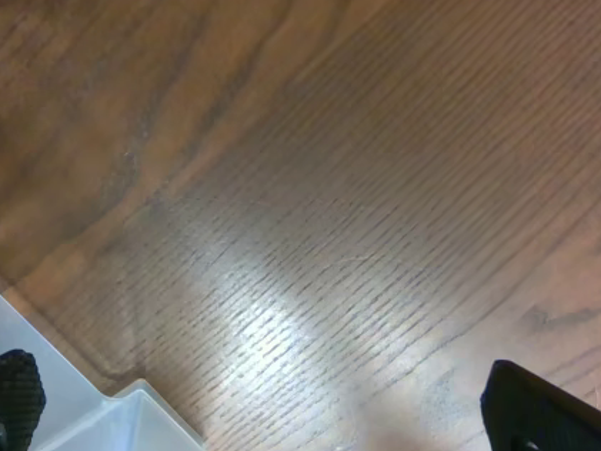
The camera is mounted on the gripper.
In the real scene, pixel (49,189) and pixel (446,351) are separated by 220mm, point to point.
In the real scene, pixel (336,320) and pixel (142,9) are separated by 171mm, point to point.
In the real scene, pixel (259,330) and pixel (123,331) are separated by 67mm, point to point.
The depth of pixel (446,351) is 264mm.
The distance between the lens and pixel (123,331) is 220mm.
Pixel (142,9) lies at roughly 179mm from the camera.
The depth at pixel (311,361) is 248mm.
Pixel (49,189) appears at a camera distance of 192mm.
